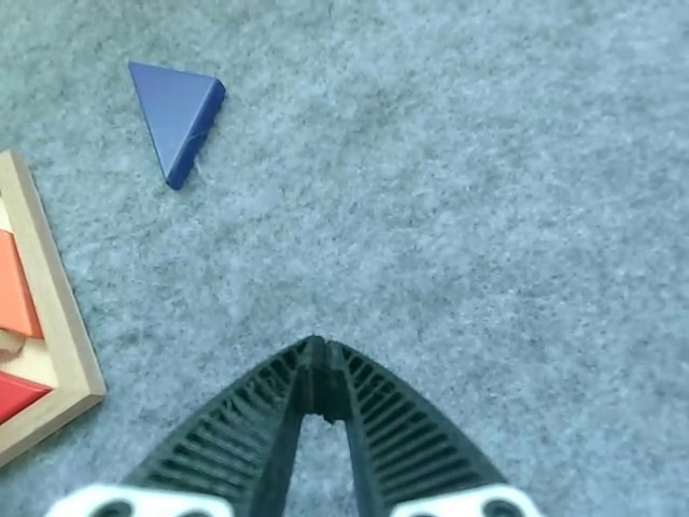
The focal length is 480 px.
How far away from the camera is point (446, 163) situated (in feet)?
0.551

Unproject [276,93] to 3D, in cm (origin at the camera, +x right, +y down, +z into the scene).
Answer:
(-3.2, -6.6, 19.4)

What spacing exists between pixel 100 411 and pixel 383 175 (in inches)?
5.06

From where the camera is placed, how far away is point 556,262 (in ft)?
0.489

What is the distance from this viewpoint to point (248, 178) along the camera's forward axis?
0.185 metres

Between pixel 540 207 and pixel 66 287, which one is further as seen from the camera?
pixel 66 287

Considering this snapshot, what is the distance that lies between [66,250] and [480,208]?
6.36 inches

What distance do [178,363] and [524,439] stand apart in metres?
0.113

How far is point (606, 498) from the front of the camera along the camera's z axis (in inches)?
5.02

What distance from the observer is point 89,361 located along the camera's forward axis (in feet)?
0.563

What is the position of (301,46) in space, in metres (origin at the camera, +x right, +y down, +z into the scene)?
(-0.022, -0.086, 0.198)

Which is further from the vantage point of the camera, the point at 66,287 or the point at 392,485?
the point at 66,287

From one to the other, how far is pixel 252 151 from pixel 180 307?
65 millimetres

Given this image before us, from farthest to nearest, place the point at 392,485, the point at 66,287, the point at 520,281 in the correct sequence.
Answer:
the point at 66,287 > the point at 520,281 > the point at 392,485

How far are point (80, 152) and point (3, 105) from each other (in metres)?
0.062

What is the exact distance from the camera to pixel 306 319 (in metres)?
0.161

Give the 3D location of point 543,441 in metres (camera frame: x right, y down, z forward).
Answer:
(0.052, 0.050, 0.135)

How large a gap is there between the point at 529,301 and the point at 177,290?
12.1 centimetres

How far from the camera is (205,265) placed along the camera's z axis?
0.176m

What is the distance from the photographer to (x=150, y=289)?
17.9cm

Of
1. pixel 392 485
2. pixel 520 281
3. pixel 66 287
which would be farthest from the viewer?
pixel 66 287

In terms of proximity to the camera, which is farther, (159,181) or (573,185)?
(159,181)

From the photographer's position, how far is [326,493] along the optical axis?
5.60 inches
